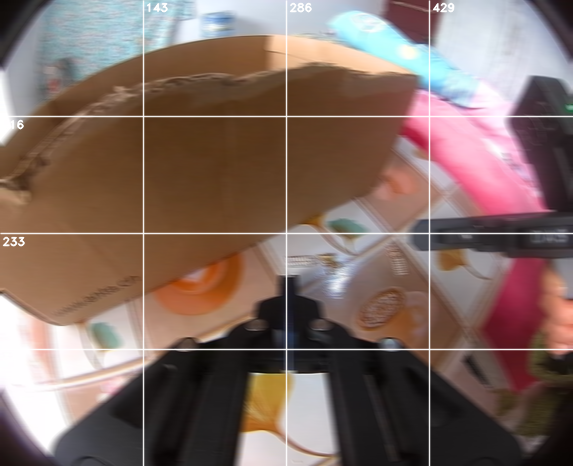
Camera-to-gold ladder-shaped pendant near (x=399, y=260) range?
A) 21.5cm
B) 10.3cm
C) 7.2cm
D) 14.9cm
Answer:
D
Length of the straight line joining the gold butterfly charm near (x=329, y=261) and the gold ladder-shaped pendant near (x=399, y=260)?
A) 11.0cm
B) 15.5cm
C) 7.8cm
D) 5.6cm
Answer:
D
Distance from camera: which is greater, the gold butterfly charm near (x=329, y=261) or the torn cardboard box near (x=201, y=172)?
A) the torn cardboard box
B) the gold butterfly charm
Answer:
B
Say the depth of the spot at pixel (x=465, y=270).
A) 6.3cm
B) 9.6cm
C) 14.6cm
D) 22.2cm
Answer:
C
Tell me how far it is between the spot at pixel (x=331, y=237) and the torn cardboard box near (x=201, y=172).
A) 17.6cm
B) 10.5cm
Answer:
B
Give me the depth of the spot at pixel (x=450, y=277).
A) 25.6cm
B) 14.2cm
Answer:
B
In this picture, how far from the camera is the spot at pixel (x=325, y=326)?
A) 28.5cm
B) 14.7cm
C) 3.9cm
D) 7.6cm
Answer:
D
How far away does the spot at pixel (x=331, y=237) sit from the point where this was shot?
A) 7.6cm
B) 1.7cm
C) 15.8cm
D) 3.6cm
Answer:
C
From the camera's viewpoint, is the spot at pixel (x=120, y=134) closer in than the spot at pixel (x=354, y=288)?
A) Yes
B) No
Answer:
A
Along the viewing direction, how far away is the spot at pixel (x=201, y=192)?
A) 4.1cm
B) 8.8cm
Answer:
B
